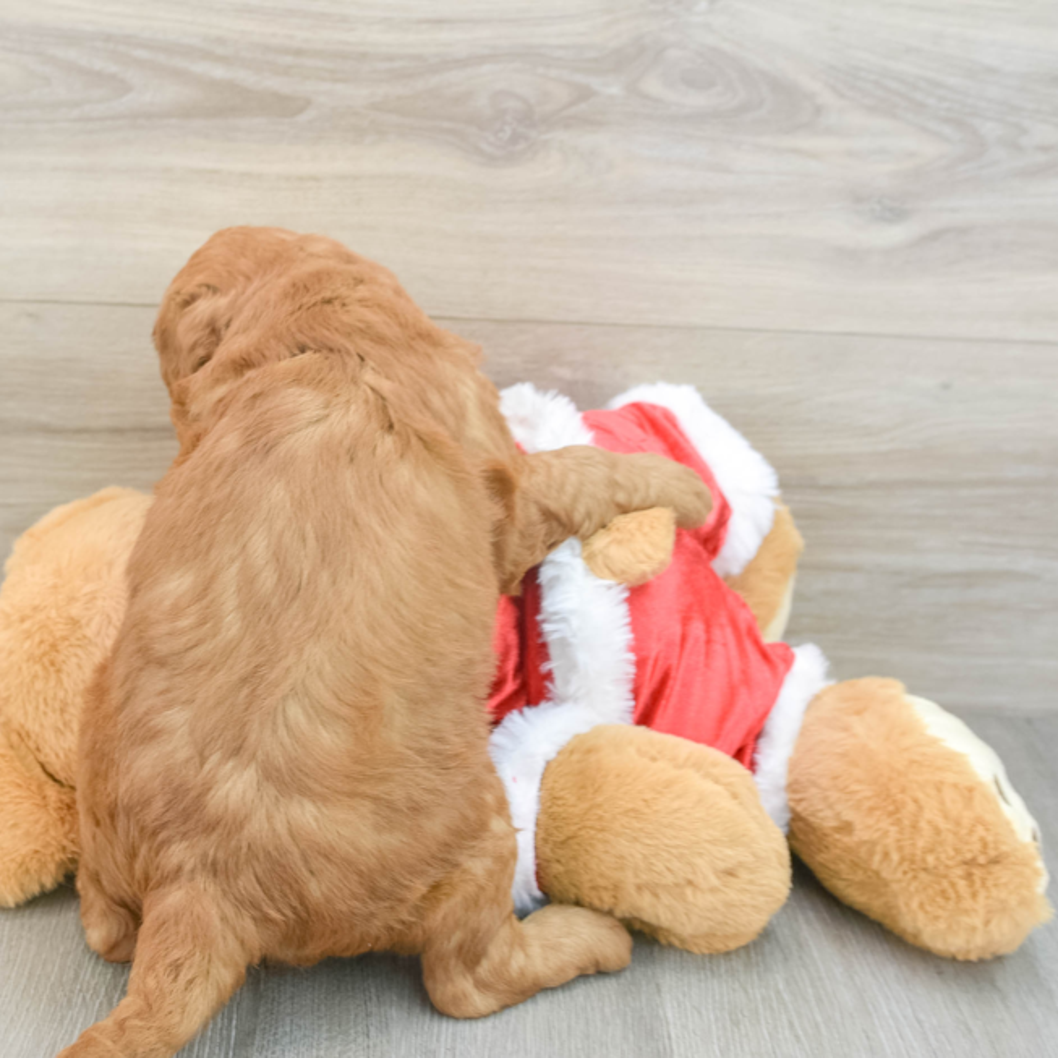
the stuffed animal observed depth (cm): 64.3
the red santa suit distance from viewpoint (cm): 63.6
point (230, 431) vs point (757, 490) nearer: point (230, 431)
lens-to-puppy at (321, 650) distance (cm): 52.9
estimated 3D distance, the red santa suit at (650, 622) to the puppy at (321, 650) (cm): 17.7
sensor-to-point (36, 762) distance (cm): 67.0
